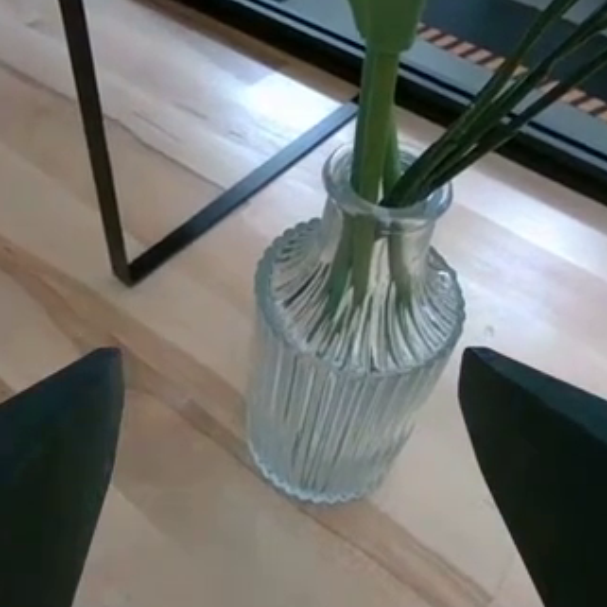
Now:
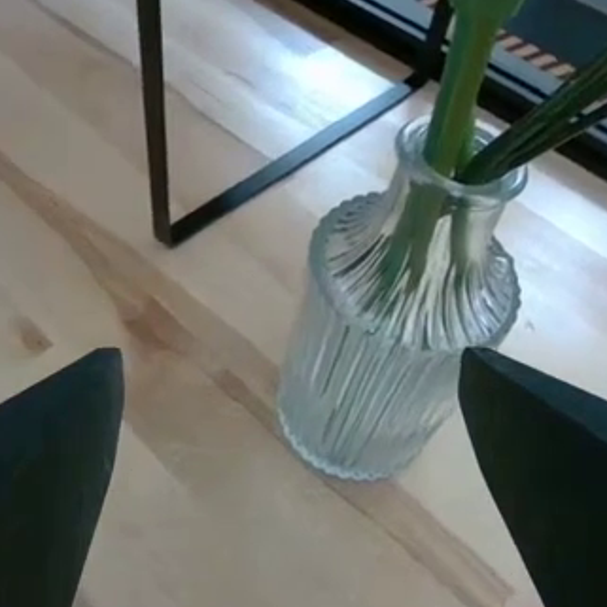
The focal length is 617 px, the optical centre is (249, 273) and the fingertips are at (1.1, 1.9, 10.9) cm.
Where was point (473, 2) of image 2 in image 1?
[372, 40]
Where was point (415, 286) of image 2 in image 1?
[358, 309]
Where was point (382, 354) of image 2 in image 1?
[333, 378]
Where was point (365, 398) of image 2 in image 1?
[325, 422]
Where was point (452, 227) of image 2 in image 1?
[389, 249]
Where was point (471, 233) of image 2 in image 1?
[407, 254]
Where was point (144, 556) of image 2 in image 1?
[121, 600]
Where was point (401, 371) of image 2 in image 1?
[354, 393]
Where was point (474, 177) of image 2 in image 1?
[401, 200]
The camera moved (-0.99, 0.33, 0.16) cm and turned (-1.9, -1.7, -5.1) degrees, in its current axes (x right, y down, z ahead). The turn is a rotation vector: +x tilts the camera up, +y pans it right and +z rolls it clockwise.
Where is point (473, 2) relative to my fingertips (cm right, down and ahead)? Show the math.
Match in image 1: (372, 40)
Lens distortion: small
Corrected for the turn = (372, 40) rotated by (1.9, 1.7, 5.1) degrees = (414, 28)
Parallax in x = 414 − 473 = -59 px
Pixels from centre = 414 − 249 = 165 px
Depth = (focal length × move right − pixels from centre × move ahead) / parallax = (617 × (-0.99) − 165 × 0.16) / (-59) = (-610.83 − 26.4) / (-59) = -637.23 / (-59) = 10.8 cm
Right of the camera = (x − centre x) × depth / focal length = (473 − 249) × 10.8 / 617 = 3.9 cm
Down from the camera = (y − centre y) × depth / focal length = (2 − 273) × 10.8 / 617 = -4.7 cm
From the fingertips = (right, down, depth) − fingertips = (3.9, -4.7, 10.8) − (1.1, 1.9, 10.9) = (2.8, -6.6, -0.1) cm
Between the fingers? no
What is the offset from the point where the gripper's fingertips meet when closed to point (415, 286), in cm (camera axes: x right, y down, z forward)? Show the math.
Match in image 1: (358, 309)
Lens distortion: small
Corrected for the turn = (358, 309) rotated by (1.9, 1.7, 5.1) degrees = (374, 299)
Parallax in x = 374 − 415 = -41 px
Pixels from centre = 374 − 249 = 125 px
Depth = (focal length × move right − pixels from centre × move ahead) / parallax = (617 × (-0.99) − 125 × 0.16) / (-41) = (-610.83 − 20) / (-41) = -630.83 / (-41) = 15.4 cm
Right of the camera = (x − centre x) × depth / focal length = (415 − 249) × 15.4 / 617 = 4.1 cm
Down from the camera = (y − centre y) × depth / focal length = (286 − 273) × 15.4 / 617 = 0.3 cm
From the fingertips = (right, down, depth) − fingertips = (4.1, 0.3, 15.4) − (1.1, 1.9, 10.9) = (3.0, -1.6, 4.5) cm
Between the fingers? no
